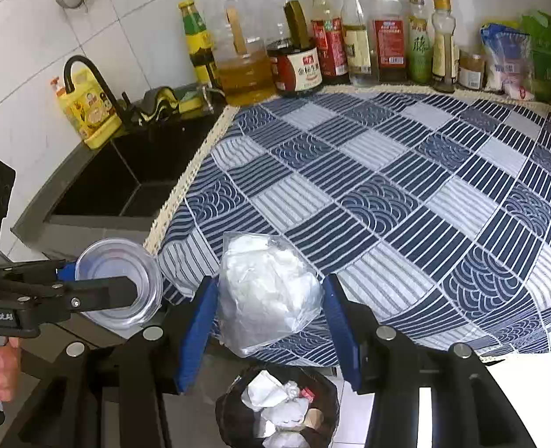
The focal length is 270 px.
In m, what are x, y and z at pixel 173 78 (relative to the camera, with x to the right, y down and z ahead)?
(-0.285, -0.407, 0.639)

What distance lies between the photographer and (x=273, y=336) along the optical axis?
10.4 cm

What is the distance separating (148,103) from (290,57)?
16.49 inches

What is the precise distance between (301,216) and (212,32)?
1.626 feet

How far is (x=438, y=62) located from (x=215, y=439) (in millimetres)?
1372

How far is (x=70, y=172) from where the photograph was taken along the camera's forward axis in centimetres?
58.1

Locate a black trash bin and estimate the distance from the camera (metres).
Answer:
(277, 421), 0.461 metres

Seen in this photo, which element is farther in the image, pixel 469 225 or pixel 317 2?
pixel 317 2

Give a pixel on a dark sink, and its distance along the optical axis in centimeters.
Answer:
[125,184], 74.6 centimeters

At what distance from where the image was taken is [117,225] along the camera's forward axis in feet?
1.271

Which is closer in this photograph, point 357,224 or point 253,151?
point 357,224

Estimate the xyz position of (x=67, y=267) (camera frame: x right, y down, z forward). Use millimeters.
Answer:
(-169, 37, 171)

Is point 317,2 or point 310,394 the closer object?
point 317,2

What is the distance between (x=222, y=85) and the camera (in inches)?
20.91

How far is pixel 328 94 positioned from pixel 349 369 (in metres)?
0.532

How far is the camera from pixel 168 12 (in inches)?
18.84

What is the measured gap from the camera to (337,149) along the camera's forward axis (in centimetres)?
37.4

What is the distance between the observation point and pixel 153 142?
0.649 metres

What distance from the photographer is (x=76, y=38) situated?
1.713 feet
